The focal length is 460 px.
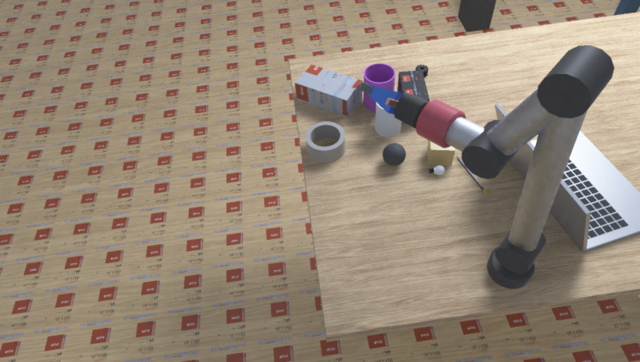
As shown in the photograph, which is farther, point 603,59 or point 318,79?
point 318,79

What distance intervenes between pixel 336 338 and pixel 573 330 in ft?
4.15

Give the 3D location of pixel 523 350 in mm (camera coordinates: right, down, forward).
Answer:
(752, 627, 1697)

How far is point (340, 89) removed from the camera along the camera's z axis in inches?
48.66

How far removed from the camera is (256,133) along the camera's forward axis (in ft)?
8.17

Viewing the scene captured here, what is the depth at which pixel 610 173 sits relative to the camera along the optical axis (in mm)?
1065

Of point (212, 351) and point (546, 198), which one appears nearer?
point (546, 198)

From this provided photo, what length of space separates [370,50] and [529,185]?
2.755 feet

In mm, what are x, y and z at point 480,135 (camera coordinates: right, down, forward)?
(251, -71, 718)

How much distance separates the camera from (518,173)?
3.603 feet

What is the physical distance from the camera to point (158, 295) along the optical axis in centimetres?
193.6

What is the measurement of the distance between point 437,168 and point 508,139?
426 millimetres

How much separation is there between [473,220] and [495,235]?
0.06m

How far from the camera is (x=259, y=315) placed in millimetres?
1850

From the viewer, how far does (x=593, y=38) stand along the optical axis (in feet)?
4.58

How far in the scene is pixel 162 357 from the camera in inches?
69.73

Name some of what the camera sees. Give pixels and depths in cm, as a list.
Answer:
- ball (394, 154): 109.7 cm
- box (329, 90): 123.7 cm
- laptop (594, 191): 103.6 cm

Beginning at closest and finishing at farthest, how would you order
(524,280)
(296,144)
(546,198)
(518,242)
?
(546,198) → (518,242) → (524,280) → (296,144)
